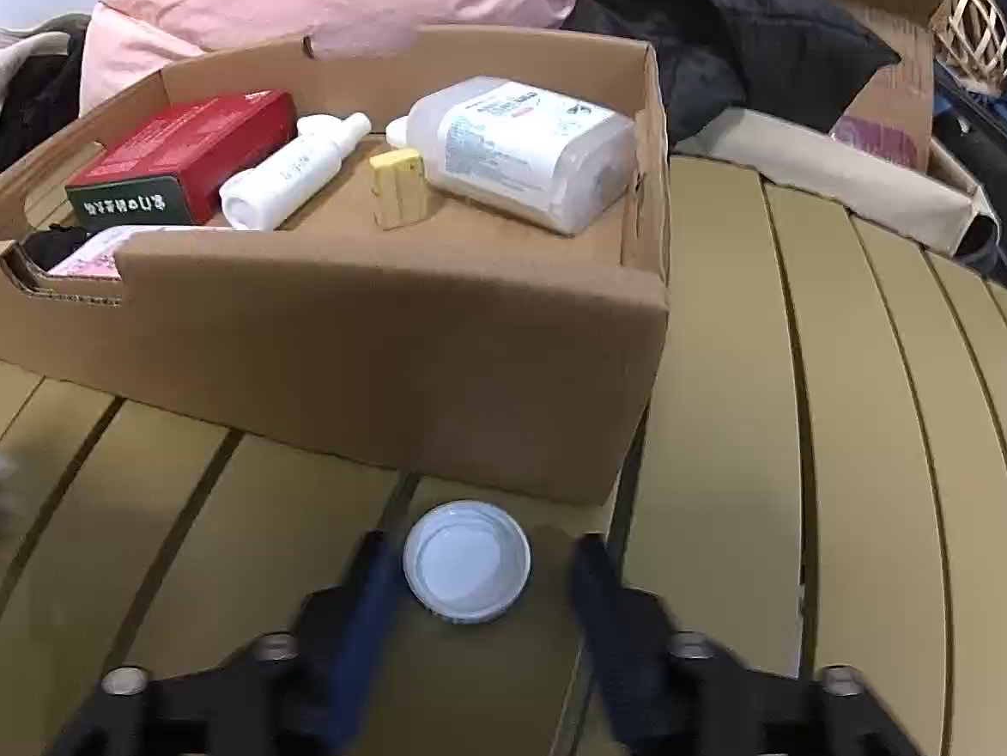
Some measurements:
Tell me if the round white lid @ (466, 557) would slide into a 1.8 cm opening without touching the sides. True or false? false
How far from the red box @ (166, 173) is the round white lid @ (466, 557) in centimetres? 21.4 cm
Give me the range from the camera to the red box @ (166, 173). Answer in centimetres. 19.2 cm
